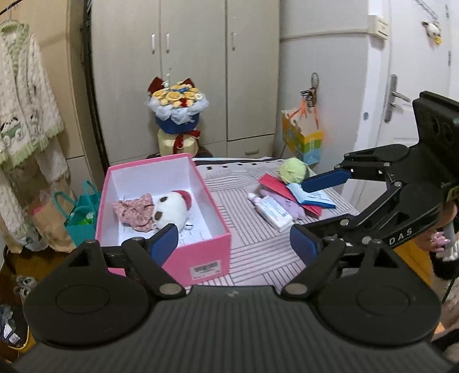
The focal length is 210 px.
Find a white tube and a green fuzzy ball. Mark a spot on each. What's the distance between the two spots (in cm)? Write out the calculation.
White tube: at (270, 212), depth ≈ 47.0 cm
Green fuzzy ball: at (294, 171), depth ≈ 53.7 cm
Offset across the image ≈ 12.0 cm
Depth offset = 53.7 - 47.0 = 6.7 cm
Total distance = sqrt(offset across the image^2 + depth offset^2) = sqrt(12.0^2 + 6.7^2) = 13.7 cm
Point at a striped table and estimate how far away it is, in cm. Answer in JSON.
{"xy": [252, 258], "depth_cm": 39.3}
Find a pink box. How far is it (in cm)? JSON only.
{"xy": [212, 250], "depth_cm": 29.8}
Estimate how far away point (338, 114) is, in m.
0.856
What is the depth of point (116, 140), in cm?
101.5
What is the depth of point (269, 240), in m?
0.435
